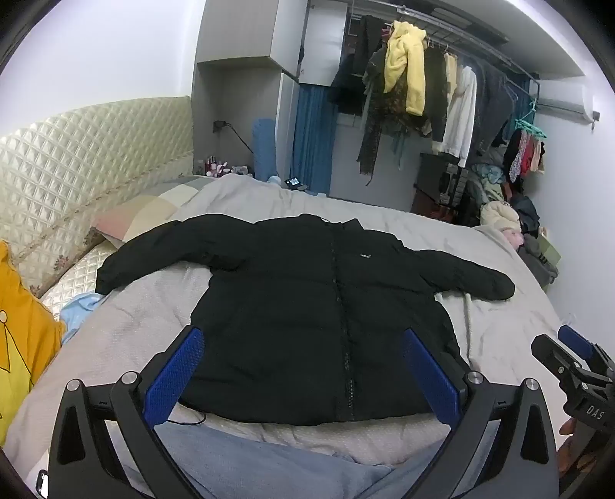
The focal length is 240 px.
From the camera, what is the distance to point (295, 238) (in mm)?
724

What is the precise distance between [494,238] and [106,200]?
189.8 cm

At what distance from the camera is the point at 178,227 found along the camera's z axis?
1.934ft

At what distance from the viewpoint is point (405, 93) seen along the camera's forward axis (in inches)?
43.44

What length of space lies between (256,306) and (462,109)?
5.885 feet

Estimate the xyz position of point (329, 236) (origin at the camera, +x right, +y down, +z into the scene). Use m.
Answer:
(0.090, -0.075, 0.763)

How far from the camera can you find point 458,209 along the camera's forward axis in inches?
74.33

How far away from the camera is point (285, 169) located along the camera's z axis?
212.0 centimetres

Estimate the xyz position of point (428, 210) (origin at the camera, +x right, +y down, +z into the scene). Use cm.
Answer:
(125.7, -48.7, 208.6)

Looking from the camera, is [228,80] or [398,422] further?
[228,80]

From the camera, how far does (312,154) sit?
7.362 ft

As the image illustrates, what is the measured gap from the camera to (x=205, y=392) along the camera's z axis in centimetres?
29.9

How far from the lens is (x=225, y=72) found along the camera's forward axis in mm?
1245

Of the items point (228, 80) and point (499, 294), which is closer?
point (499, 294)

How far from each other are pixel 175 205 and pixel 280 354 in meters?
0.705

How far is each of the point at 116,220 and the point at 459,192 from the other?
2.463 meters

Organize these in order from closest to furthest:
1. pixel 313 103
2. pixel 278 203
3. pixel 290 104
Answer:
pixel 278 203 < pixel 290 104 < pixel 313 103

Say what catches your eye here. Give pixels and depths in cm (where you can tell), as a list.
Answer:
- black puffer jacket [308, 307]: 47.6 cm
- bed [500, 338]
